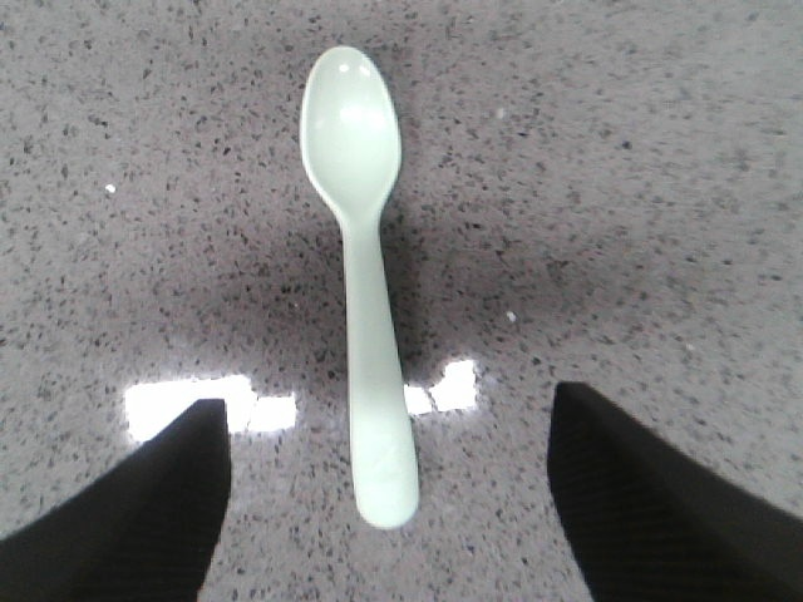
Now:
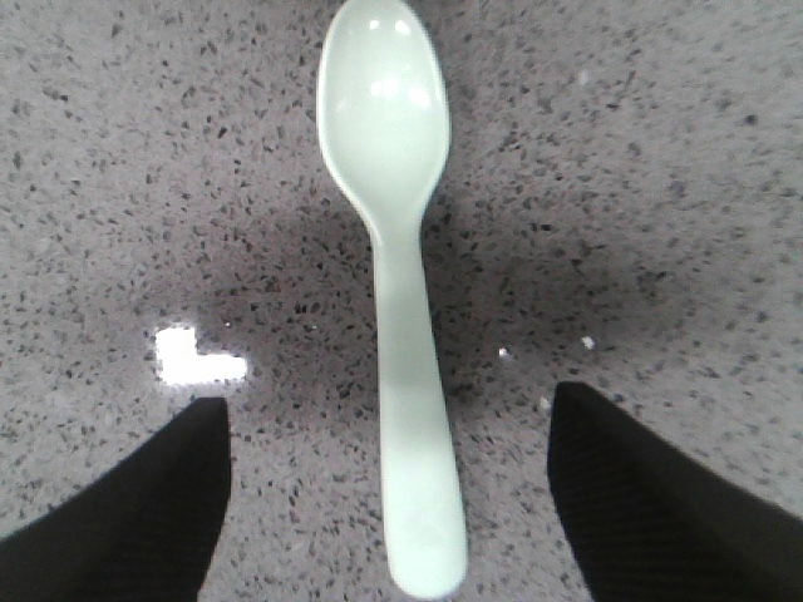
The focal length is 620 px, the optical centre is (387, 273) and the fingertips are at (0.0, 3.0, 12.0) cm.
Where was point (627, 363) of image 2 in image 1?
[542, 332]
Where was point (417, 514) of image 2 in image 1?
[377, 456]
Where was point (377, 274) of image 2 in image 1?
[346, 259]
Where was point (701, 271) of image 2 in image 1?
[595, 260]
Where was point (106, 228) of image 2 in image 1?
[132, 225]
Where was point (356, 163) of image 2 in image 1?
[330, 173]
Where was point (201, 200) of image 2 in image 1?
[209, 203]
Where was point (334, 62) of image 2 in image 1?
[313, 96]
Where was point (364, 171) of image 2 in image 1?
[336, 179]
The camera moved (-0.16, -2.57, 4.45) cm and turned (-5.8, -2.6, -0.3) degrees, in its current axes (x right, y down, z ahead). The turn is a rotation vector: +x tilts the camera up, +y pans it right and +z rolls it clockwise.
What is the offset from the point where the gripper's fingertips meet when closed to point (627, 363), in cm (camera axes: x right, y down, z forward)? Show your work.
Match in image 1: (542, 332)
Lens distortion: small
Corrected for the turn = (542, 332) rotated by (5.8, 2.6, 0.3) degrees = (571, 270)
Shift in y = 270 - 363 = -93 px
Pixels from centre = 270 - 273 = -3 px
Depth = (focal length * move down - pixels from centre * move ahead) / shift = (620 * (-2.57) - (-3) * 4.45) / (-93) = (-1593.4 - (-13.35)) / (-93) = -1580.05 / (-93) = 17.0 cm
Right of the camera = (x - centre x) * depth / focal length = (627 - 387) * 17.0 / 620 = 6.6 cm
Down from the camera = (y - centre y) * depth / focal length = (363 - 273) * 17.0 / 620 = 2.5 cm
Offset = (right, down, depth) - fingertips = (6.6, 2.5, 17.0) - (0.0, 3.0, 12.0) = (6.6, -0.5, 5.0) cm
Between the fingers? no
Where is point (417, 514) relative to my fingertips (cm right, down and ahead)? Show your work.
Match in image 1: (377, 456)
Lens distortion: small
Corrected for the turn = (377, 456) rotated by (5.8, 2.6, 0.3) degrees = (404, 390)
Shift in y = 390 - 514 = -124 px
Pixels from centre = 390 - 273 = 117 px
Depth = (focal length * move down - pixels from centre * move ahead) / shift = (620 * (-2.57) - 117 * 4.45) / (-124) = (-1593.4 - 520.65) / (-124) = -2114.05 / (-124) = 17.0 cm
Right of the camera = (x - centre x) * depth / focal length = (417 - 387) * 17.0 / 620 = 0.8 cm
Down from the camera = (y - centre y) * depth / focal length = (514 - 273) * 17.0 / 620 = 6.6 cm
Offset = (right, down, depth) - fingertips = (0.8, 6.6, 17.0) - (0.0, 3.0, 12.0) = (0.8, 3.6, 5.0) cm
Between the fingers? no
